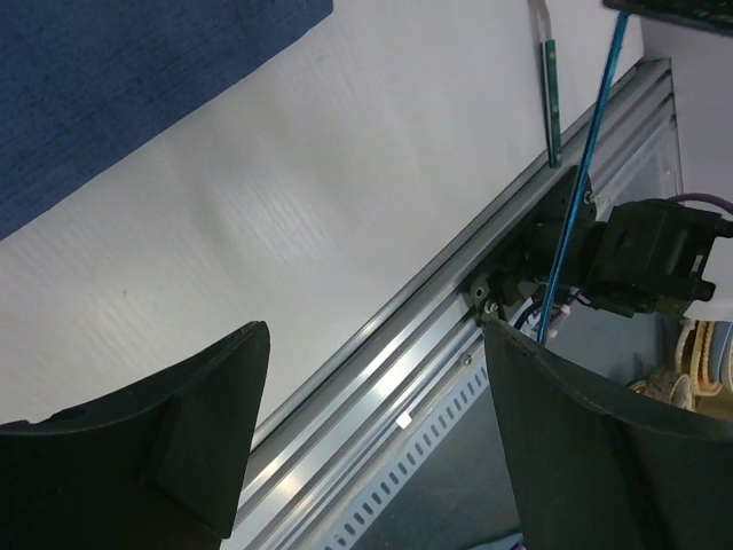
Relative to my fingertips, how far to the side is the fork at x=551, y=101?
Right 159 mm
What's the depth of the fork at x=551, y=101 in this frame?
405 mm
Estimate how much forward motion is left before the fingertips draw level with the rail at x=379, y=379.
86 mm
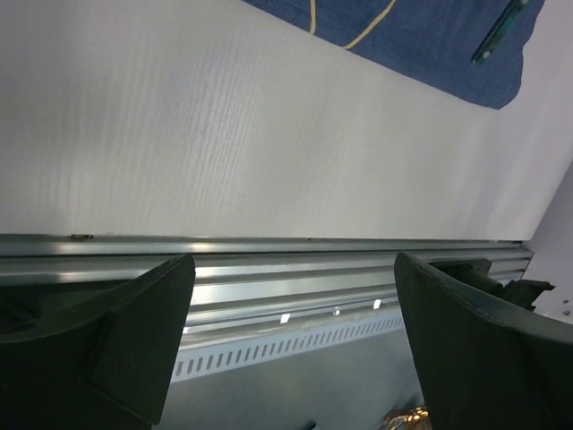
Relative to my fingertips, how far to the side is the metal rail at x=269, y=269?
Left 24 mm
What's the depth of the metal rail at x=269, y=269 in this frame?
351 mm
